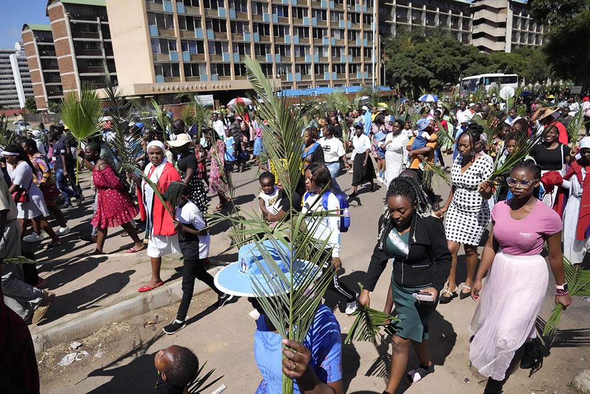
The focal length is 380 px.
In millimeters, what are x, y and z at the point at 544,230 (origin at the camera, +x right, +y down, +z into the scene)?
(1810, 244, 2752)

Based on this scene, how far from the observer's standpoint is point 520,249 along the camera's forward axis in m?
2.85

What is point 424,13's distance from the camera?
245 ft

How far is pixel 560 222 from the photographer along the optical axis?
2787 mm

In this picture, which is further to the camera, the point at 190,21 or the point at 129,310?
the point at 190,21

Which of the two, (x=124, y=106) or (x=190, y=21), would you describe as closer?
(x=124, y=106)

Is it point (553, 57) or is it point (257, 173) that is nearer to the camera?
point (257, 173)

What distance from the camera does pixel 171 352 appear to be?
1900 millimetres

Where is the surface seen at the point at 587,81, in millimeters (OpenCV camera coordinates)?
(22563, -8862, 29188)

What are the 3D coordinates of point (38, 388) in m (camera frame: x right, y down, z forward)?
(-1.23, 0.91, 1.81)

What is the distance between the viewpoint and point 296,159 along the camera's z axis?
5.66 feet

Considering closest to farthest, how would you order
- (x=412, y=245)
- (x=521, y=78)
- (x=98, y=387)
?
1. (x=412, y=245)
2. (x=98, y=387)
3. (x=521, y=78)

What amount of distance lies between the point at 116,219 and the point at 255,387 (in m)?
4.03

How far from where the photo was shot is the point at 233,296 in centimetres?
484

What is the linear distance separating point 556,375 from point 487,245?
4.13ft

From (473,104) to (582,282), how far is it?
48.2 ft

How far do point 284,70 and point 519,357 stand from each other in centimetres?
5516

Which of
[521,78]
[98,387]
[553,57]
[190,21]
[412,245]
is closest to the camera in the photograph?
[412,245]

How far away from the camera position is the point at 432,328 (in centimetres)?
396

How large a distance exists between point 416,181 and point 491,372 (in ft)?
5.02

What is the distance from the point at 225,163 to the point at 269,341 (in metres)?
9.00

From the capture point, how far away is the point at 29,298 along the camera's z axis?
13.6ft

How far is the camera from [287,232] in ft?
6.17
